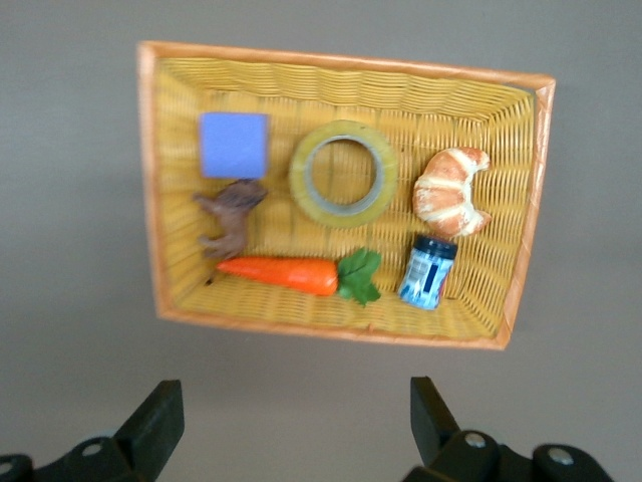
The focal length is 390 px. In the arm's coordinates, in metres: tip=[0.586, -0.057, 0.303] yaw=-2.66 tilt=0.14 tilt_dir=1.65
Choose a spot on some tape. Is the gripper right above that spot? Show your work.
Tape: at (328, 213)
Where the gripper would land: (325, 229)
Offset right in the picture ≈ 0.005 m
Offset up in the picture ≈ 0.027 m
Picture right, in the arm's axes = (cos(yaw), sin(yaw)) = (cos(-2.66), sin(-2.66)) = (-0.886, -0.463)
Picture up, in the arm's axes = (-sin(yaw), cos(yaw)) = (0.463, -0.886)
Move = offset right * picture right + offset up * picture up = 0.005 * (-0.886, -0.463) + 0.027 * (0.463, -0.886) = (0.008, -0.026) m
New position = tip + move = (0.586, -0.057) + (0.008, -0.026) = (0.594, -0.083) m
Length of the move = sqrt(0.008^2 + (-0.026)^2) = 0.027 m
Lined up (within 0.02 m)? 0.027 >= 0.02, so no
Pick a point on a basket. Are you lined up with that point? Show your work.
Basket: at (431, 107)
Where the gripper would land: (325, 229)
Offset right in the picture ≈ 0.116 m
Offset up in the picture ≈ 0.134 m
Picture right, in the arm's axes = (cos(yaw), sin(yaw)) = (cos(-2.66), sin(-2.66)) = (-0.886, -0.463)
Picture up, in the arm's axes = (-sin(yaw), cos(yaw)) = (0.463, -0.886)
Move = offset right * picture right + offset up * picture up = 0.116 * (-0.886, -0.463) + 0.134 * (0.463, -0.886) = (-0.041, -0.172) m
New position = tip + move = (0.586, -0.057) + (-0.041, -0.172) = (0.545, -0.229) m
Length of the move = sqrt((-0.041)^2 + (-0.172)^2) = 0.177 m
Lined up (within 0.02 m)? 0.177 >= 0.02, so no
